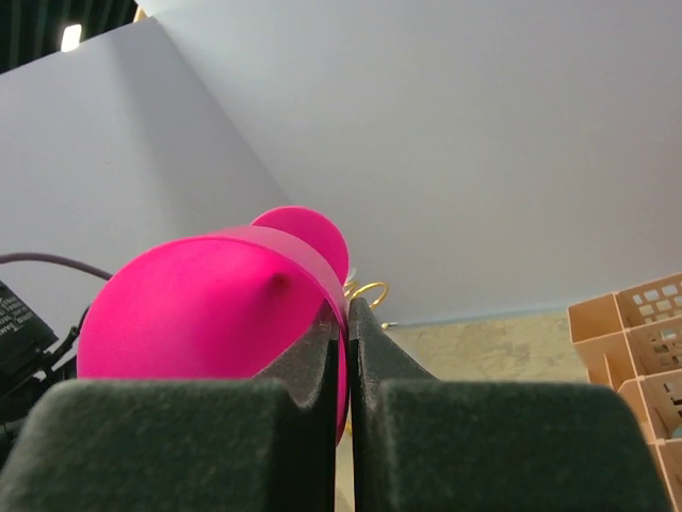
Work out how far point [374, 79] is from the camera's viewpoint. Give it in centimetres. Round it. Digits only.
71

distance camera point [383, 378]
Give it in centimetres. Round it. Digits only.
8

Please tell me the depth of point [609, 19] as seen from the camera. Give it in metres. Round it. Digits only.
0.49

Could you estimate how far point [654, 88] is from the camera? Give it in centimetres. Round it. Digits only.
50

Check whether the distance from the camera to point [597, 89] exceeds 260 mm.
Yes.

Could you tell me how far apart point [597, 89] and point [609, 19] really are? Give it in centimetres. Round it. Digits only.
8

